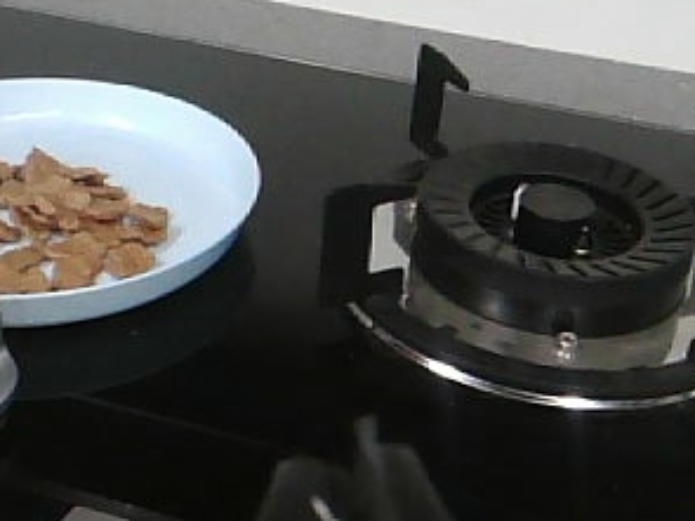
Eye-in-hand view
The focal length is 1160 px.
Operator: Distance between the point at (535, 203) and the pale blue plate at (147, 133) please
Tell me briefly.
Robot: About 18.5cm apart.
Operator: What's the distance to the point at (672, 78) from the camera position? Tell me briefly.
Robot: Approximately 67.4cm.
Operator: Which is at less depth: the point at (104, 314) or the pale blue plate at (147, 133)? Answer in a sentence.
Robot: The point at (104, 314) is closer to the camera.
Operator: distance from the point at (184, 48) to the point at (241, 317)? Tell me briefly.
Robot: 26.8cm or so.
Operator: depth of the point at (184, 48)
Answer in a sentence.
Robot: The point at (184, 48) sits about 65.2cm away.
